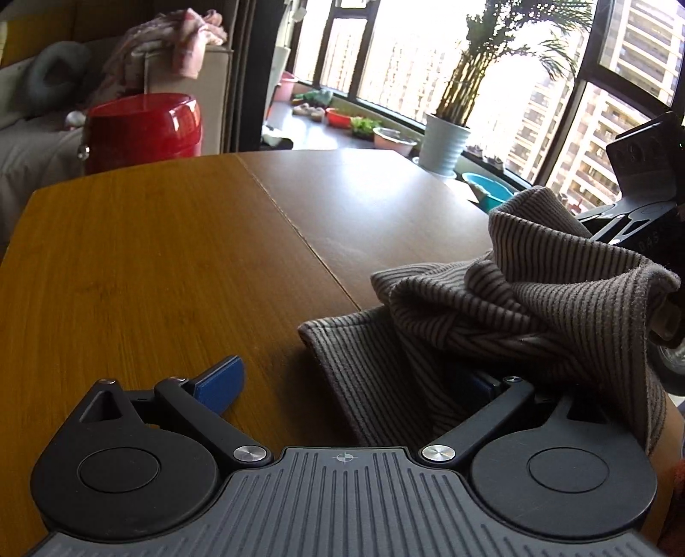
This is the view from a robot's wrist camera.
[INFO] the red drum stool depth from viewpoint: 0.41 m.
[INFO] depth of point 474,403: 0.11 m.
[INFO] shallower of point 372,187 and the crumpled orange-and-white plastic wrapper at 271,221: No crumpled orange-and-white plastic wrapper visible.
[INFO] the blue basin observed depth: 1.74 m.
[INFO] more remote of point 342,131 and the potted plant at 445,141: Point 342,131.
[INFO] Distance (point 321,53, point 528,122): 2.44 m.
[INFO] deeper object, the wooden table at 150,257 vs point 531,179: Point 531,179.
